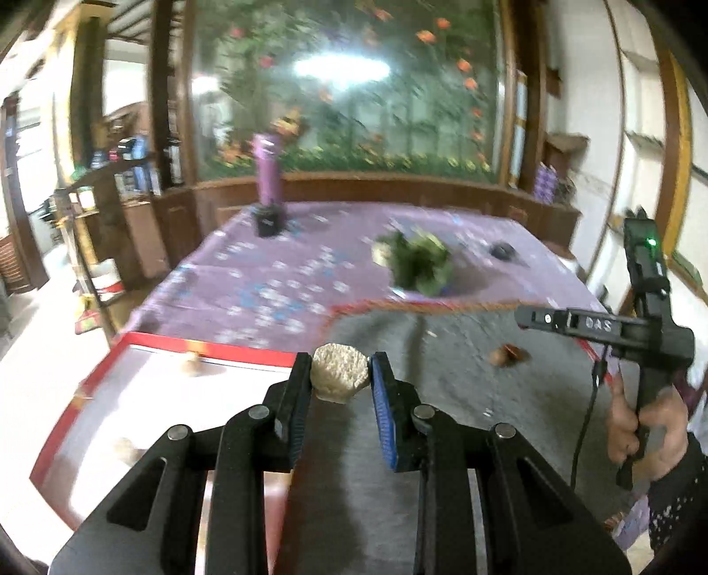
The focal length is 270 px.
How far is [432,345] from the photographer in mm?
312

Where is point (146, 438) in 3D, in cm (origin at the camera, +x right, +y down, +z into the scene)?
(-18.8, 14.4, 18.5)

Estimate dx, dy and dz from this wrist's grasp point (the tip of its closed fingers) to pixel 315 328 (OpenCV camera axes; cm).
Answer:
(-3.2, 1.4, 21.5)

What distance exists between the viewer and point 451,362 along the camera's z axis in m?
0.289

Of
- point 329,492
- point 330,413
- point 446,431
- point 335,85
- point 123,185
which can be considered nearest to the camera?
point 446,431

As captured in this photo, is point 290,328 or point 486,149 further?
point 486,149

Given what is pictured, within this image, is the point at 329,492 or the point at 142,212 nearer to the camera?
the point at 329,492

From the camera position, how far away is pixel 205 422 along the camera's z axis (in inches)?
8.53

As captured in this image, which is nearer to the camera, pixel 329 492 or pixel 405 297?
pixel 329 492

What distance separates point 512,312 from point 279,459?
0.402 m

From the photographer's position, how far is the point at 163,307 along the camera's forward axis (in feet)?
1.184

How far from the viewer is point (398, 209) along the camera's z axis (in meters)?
0.743

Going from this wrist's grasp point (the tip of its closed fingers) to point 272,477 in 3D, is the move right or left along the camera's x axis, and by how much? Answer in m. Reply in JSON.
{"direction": "left", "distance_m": 0.054}

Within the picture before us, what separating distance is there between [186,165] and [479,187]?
164.1cm

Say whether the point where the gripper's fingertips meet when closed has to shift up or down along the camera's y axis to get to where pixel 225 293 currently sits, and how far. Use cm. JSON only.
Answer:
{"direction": "up", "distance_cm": 3.0}

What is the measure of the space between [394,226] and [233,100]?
1.209 metres

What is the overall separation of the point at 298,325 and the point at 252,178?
3.997 ft

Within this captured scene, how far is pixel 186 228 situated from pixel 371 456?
1.573 metres

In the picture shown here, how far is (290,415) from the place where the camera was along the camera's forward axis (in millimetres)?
78

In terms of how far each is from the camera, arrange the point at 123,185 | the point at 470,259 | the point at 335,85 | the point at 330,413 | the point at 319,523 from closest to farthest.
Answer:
the point at 319,523 < the point at 330,413 < the point at 470,259 < the point at 335,85 < the point at 123,185

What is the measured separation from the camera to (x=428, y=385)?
264 mm

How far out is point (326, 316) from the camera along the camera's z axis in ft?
1.203

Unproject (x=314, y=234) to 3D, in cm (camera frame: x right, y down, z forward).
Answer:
(-5.8, -12.3, 59.7)

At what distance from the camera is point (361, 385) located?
110mm

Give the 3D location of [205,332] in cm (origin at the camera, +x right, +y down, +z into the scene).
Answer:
(-18.3, 5.7, 33.5)

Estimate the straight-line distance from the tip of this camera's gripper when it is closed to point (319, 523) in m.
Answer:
0.137

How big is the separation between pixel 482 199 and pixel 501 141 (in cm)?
40.0
